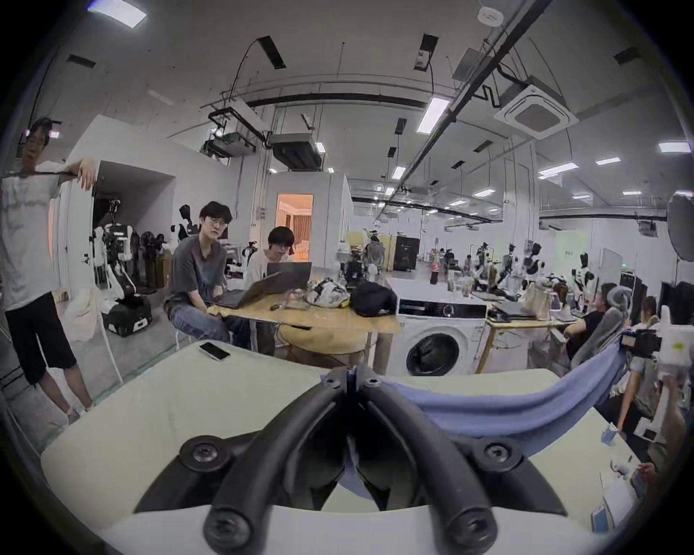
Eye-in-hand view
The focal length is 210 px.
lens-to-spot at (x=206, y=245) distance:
1.1 meters
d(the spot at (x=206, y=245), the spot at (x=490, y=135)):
7.9 meters
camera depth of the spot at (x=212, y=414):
0.5 meters
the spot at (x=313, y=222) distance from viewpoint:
5.8 meters
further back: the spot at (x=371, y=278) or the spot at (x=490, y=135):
the spot at (x=490, y=135)
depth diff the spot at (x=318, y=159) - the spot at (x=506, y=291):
1.1 meters
